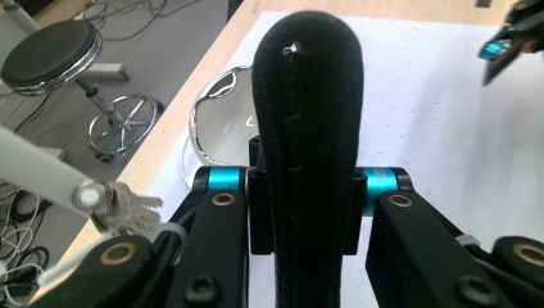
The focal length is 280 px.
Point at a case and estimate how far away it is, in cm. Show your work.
Position in the image: (308, 109)
Edges: (263, 159), (356, 159)
Apparent size = 356 - 263 = 93 px
Real size: about 2.4 cm
Distance from the camera = focal length * real size / apparent size = 280 * 2.4 / 93 = 7.2 cm
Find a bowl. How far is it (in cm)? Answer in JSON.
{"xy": [221, 121], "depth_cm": 29.9}
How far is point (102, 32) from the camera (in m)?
1.92
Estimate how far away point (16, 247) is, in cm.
114.1
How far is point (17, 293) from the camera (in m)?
1.03
